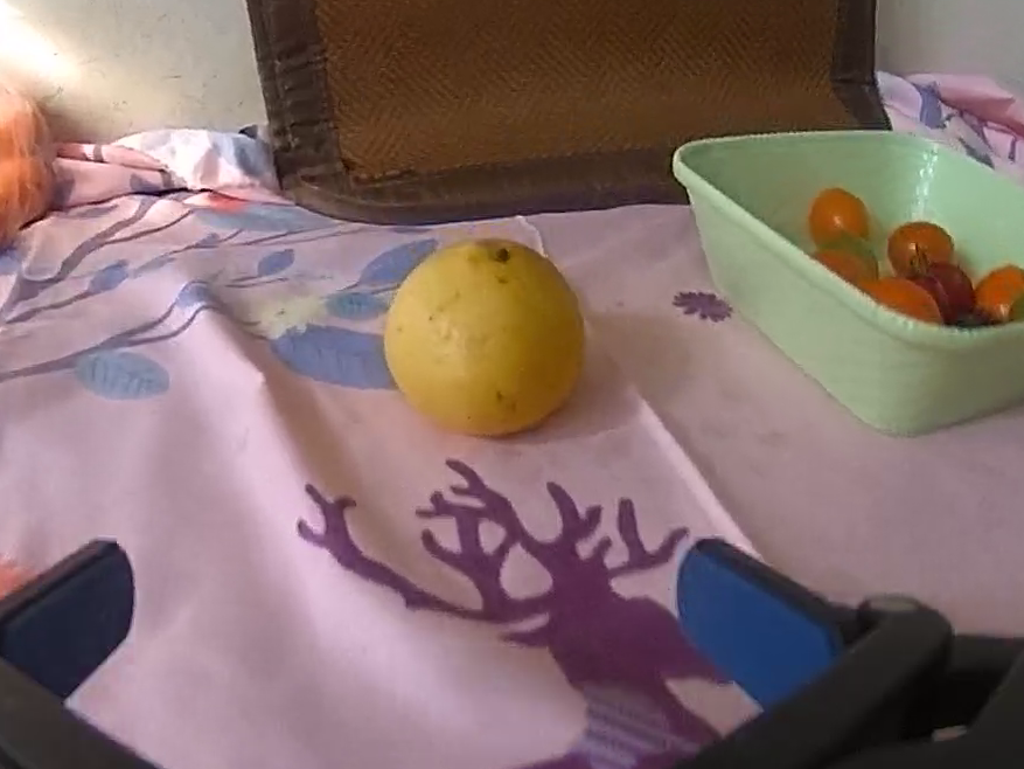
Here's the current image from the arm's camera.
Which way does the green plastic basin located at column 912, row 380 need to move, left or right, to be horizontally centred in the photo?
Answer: left
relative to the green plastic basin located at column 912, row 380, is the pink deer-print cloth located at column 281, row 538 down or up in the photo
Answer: down
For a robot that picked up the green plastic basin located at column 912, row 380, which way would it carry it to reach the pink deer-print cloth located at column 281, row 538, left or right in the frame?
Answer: left
